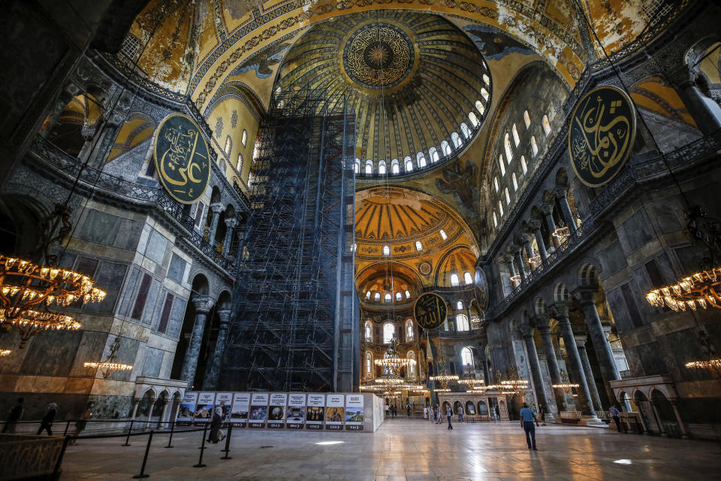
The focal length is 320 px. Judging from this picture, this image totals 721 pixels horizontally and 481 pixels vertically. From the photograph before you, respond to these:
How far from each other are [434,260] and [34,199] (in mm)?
24963

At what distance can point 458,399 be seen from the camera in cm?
1853

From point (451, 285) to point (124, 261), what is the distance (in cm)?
2389

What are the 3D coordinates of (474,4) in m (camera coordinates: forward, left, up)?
(13.10, -4.68, 9.68)

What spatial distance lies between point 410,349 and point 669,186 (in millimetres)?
25237

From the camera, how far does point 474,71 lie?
763 inches

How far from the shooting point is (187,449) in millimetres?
6016

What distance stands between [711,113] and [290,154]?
16.2 meters

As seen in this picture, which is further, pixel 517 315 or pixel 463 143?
pixel 463 143

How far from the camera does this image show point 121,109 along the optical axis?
9.98 m

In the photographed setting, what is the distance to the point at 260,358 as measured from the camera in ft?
44.5

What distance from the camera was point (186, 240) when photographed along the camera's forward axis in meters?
11.3

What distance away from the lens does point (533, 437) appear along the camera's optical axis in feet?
19.5

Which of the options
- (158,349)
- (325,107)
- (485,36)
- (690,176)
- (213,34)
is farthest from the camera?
(325,107)

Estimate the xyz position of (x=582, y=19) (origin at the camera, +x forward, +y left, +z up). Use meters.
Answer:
(10.09, -7.03, 7.00)

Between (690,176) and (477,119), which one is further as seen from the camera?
(477,119)

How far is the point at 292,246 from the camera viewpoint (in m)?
15.6

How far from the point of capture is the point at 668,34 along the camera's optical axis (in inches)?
331

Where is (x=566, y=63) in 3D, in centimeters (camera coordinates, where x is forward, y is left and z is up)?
(1117, -723, 620)

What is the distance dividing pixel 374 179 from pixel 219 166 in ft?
41.1

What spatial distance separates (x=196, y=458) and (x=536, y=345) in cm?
1807

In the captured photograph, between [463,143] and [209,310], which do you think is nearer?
[209,310]

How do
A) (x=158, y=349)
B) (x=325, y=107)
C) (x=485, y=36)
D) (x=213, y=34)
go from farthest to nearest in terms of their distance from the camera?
1. (x=325, y=107)
2. (x=485, y=36)
3. (x=213, y=34)
4. (x=158, y=349)
